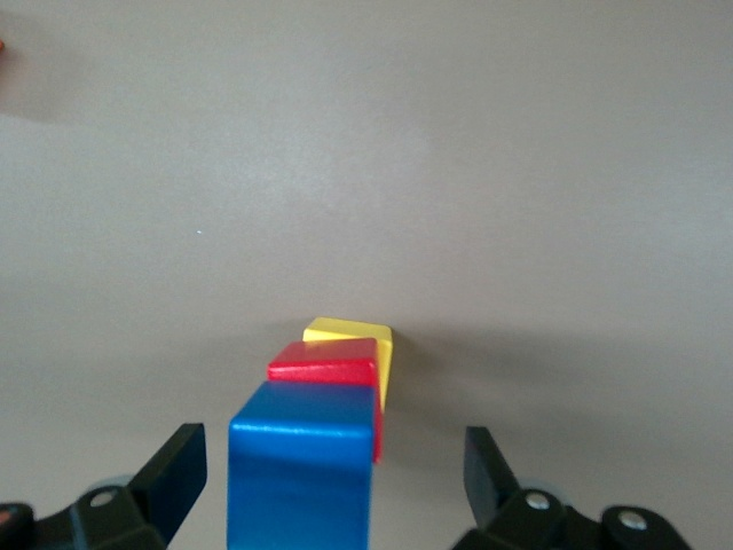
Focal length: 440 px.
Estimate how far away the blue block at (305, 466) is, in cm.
15.1
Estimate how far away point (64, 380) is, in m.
0.307
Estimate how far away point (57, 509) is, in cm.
31.3
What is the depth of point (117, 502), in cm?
10.5
